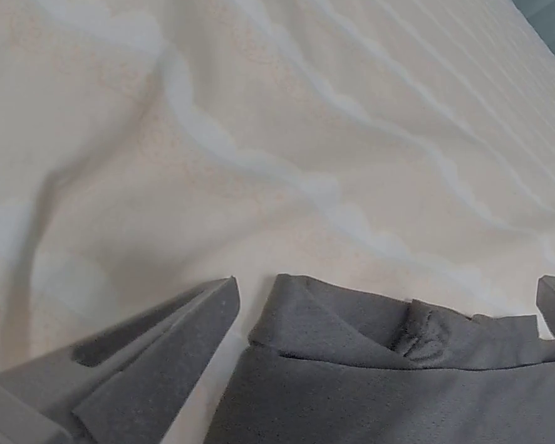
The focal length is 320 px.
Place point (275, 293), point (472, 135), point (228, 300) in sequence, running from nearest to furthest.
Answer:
point (228, 300)
point (275, 293)
point (472, 135)

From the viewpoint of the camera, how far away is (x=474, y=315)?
176mm

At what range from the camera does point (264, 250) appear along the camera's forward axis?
133mm

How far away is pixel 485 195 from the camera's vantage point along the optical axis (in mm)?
225

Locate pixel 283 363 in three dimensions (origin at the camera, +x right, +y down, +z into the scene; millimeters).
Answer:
(0, 49, 116)

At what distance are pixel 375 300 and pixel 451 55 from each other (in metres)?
0.294

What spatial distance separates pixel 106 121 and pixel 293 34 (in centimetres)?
11.9

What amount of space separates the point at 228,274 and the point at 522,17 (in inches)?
50.90

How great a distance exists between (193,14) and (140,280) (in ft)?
0.393

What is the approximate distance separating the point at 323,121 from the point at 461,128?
0.510ft

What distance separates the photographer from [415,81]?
9.00 inches

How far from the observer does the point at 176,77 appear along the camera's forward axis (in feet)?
0.429

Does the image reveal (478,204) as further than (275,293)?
Yes

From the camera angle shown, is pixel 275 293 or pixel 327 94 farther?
pixel 327 94

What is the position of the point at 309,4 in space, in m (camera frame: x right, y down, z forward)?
(0.014, -0.146, 0.190)

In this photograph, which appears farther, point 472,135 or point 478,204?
point 472,135

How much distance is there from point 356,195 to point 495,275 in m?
0.130

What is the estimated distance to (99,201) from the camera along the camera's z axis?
0.107 m

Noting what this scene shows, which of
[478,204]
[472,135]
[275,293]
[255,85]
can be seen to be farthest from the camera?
[472,135]

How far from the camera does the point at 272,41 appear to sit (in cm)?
16.3

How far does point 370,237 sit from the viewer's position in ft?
0.524

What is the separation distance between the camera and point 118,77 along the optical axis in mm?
118

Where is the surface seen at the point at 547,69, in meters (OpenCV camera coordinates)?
(0.756, -0.405, 0.637)
